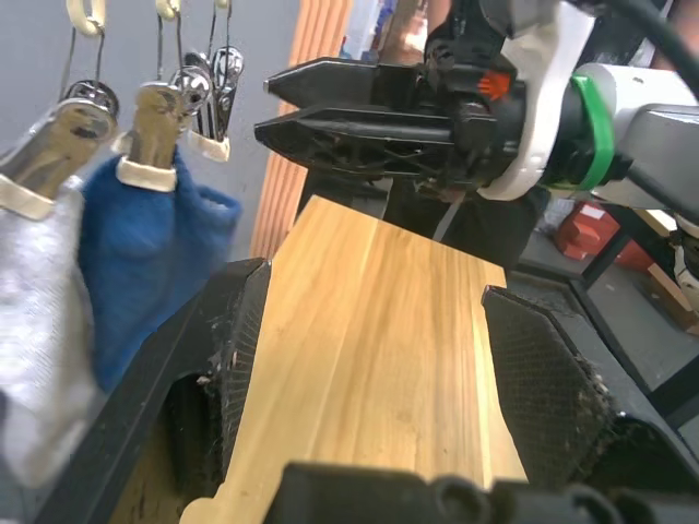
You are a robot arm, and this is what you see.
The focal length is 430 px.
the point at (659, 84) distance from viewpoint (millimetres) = 181
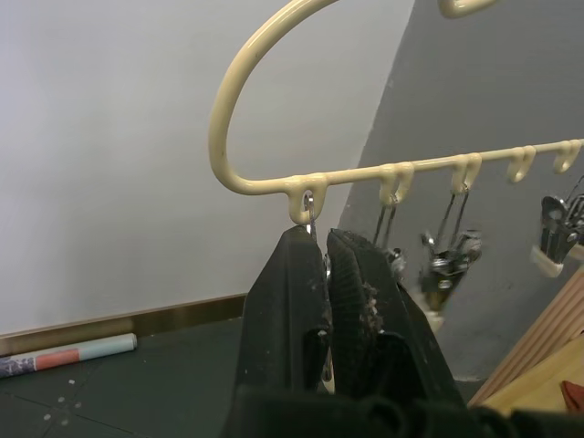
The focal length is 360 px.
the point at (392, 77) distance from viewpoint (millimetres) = 880
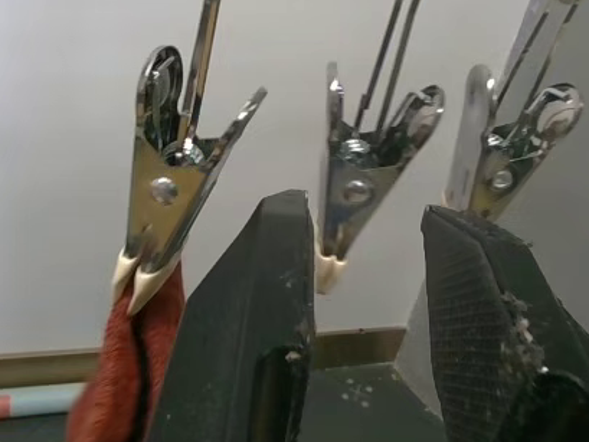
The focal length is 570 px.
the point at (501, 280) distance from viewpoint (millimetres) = 74
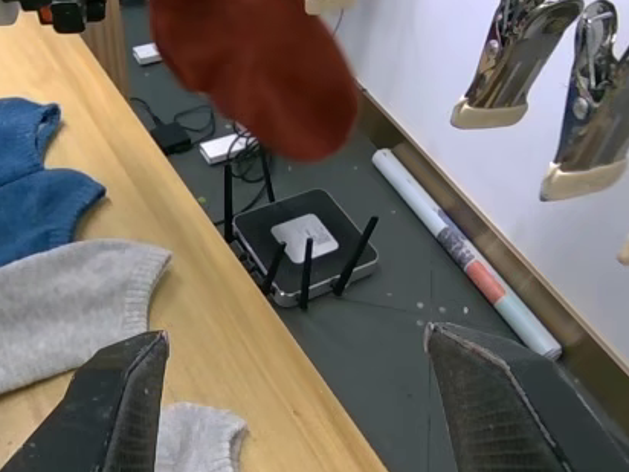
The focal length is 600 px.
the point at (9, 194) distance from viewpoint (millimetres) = 404
